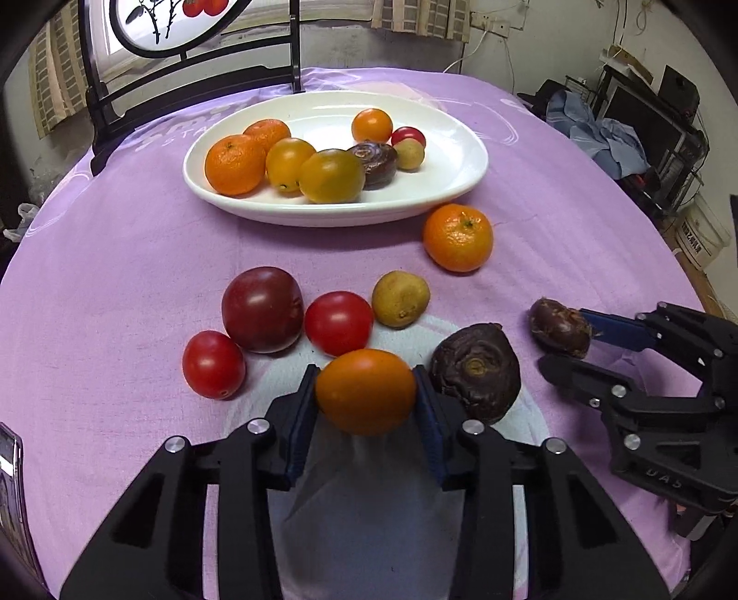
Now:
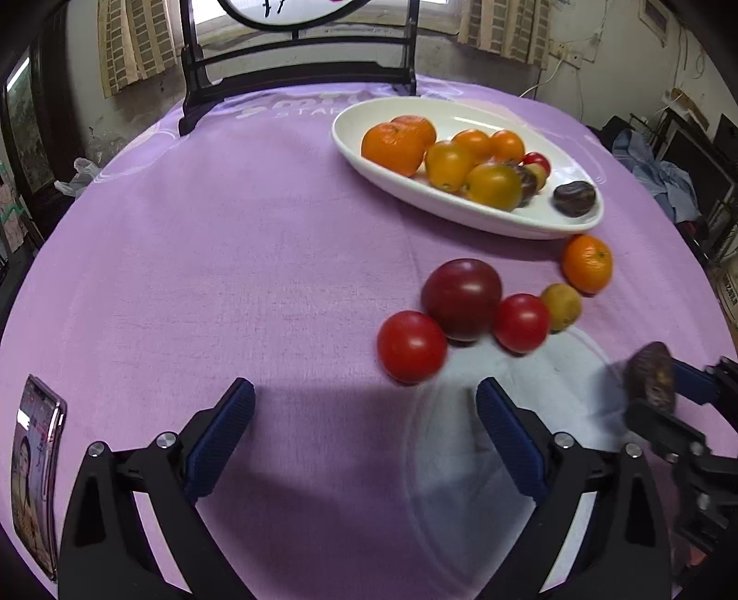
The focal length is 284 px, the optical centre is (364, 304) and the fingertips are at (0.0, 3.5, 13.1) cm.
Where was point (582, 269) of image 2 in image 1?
[443, 245]
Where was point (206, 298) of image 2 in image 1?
[89, 337]
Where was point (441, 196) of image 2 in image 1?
[258, 206]
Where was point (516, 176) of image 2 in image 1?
[356, 159]
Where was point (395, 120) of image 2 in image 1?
[247, 129]
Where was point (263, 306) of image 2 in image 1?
[123, 339]
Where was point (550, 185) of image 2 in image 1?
[430, 156]
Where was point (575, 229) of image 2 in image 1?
[432, 201]
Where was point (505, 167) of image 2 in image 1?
[343, 152]
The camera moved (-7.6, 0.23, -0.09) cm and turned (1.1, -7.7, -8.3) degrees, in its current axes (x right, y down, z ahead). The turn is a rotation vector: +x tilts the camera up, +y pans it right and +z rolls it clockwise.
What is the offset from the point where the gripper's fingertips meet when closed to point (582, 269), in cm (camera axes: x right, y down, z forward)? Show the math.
Same point in image 1: (443, 245)
Lens distortion: too large to triangulate
Depth ≈ 14.7 cm
Right of the camera ≈ 14.4 cm
Down from the camera ≈ -2.3 cm
From the fingertips = (right, down, depth) - fingertips = (14.4, -2.3, 14.7) - (0.0, 3.5, 13.1) = (14.4, -5.8, 1.6) cm
Between the fingers? no
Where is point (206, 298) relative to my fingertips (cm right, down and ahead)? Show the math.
Same point in image 1: (89, 337)
Lens distortion: too large to triangulate
Depth ≈ 14.5 cm
Right of the camera ≈ -9.1 cm
Down from the camera ≈ -0.3 cm
From the fingertips = (right, down, depth) - fingertips = (-9.1, -0.3, 14.5) - (0.0, 3.5, 13.1) = (-9.1, -3.8, 1.4) cm
Between the fingers? no
